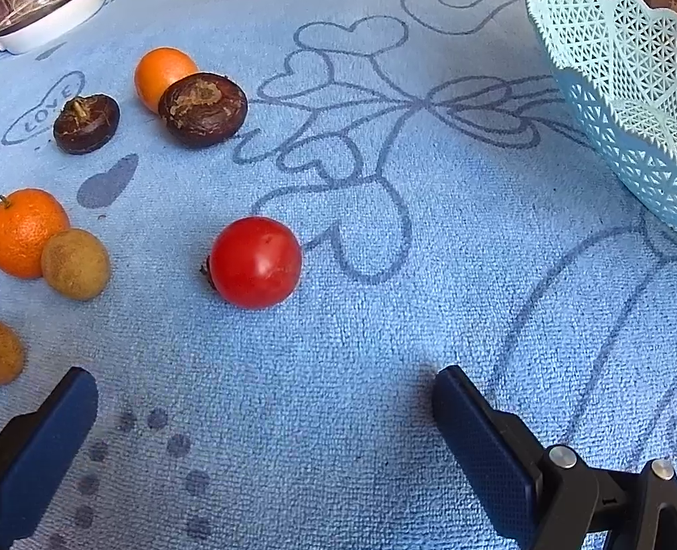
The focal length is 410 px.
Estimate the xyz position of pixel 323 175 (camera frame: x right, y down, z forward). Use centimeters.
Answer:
(-0.5, -4.1, 16.5)

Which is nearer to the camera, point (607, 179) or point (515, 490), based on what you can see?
point (515, 490)

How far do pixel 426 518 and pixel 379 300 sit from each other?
0.228 ft

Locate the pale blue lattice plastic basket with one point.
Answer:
(667, 112)

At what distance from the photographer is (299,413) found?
0.114 metres

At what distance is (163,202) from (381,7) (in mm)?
225

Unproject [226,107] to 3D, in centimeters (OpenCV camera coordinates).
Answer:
(-4.9, -7.7, 17.2)

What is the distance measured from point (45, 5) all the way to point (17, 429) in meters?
0.445

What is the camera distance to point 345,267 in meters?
0.141

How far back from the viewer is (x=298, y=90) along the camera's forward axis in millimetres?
202

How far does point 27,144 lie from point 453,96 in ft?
0.847

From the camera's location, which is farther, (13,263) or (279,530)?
(13,263)

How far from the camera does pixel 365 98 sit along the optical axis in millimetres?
194

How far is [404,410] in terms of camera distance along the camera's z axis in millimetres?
114

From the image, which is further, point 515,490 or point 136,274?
point 136,274

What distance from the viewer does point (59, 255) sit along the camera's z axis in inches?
4.79

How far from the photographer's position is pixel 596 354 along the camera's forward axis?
0.390 ft

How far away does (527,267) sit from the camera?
0.139 meters
